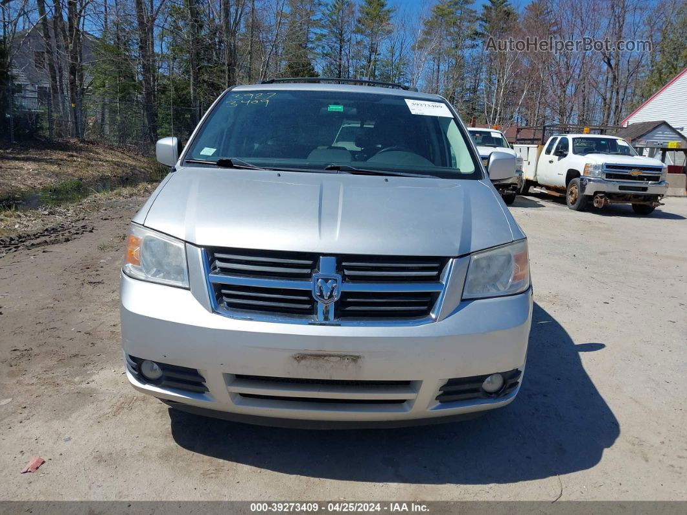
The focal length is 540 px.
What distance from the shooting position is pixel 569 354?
425cm

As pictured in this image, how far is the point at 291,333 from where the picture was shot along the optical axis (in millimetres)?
2305

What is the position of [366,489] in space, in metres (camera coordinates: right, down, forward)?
(0.11, 1.09, 2.54)

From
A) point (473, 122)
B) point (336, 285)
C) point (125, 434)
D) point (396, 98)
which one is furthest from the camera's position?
point (473, 122)

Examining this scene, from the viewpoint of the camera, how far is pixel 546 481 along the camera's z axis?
2.65m

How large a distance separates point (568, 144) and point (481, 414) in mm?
14319

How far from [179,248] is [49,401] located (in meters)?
1.48

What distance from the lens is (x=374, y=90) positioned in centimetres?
422

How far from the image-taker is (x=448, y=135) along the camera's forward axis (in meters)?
3.96

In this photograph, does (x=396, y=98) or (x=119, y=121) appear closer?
(x=396, y=98)

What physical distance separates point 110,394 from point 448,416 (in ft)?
6.73

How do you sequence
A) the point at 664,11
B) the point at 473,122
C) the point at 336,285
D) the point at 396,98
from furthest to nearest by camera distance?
the point at 664,11, the point at 473,122, the point at 396,98, the point at 336,285

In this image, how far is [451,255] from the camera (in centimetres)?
249

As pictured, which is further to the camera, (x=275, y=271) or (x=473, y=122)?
(x=473, y=122)

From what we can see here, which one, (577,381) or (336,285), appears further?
(577,381)

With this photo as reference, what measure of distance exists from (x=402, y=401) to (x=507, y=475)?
72 cm

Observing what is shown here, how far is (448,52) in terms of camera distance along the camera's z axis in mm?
48001

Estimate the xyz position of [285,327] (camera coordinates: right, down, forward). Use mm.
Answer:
(-250, 301, 2322)

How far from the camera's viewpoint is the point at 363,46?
4847 centimetres

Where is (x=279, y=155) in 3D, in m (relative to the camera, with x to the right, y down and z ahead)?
(-0.42, -0.67, 3.56)

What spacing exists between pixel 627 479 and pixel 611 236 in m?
8.68

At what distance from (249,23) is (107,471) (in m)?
29.3

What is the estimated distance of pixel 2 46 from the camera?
18.5m
